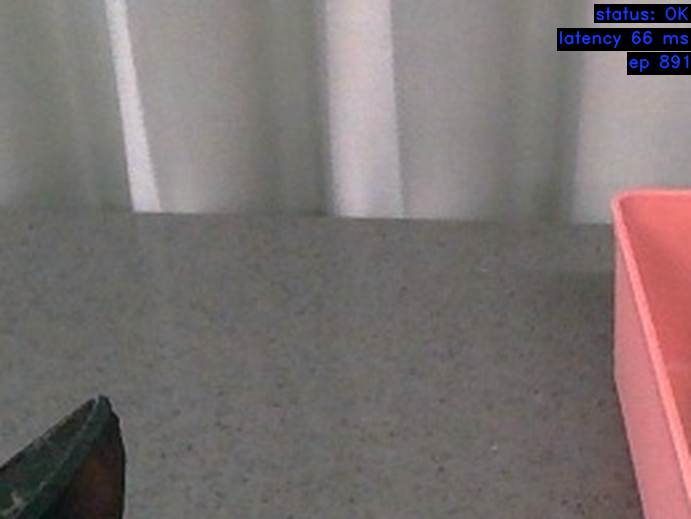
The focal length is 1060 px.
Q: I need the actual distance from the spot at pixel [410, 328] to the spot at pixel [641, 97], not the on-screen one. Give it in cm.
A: About 21.1cm
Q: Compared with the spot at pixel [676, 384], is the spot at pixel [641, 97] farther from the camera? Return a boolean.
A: True
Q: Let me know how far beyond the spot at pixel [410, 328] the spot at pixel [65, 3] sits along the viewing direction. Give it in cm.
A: About 9.7cm
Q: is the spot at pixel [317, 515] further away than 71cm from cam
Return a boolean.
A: False
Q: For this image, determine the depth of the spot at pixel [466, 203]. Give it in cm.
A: About 72.0cm
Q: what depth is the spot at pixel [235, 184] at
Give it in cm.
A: About 74.8cm
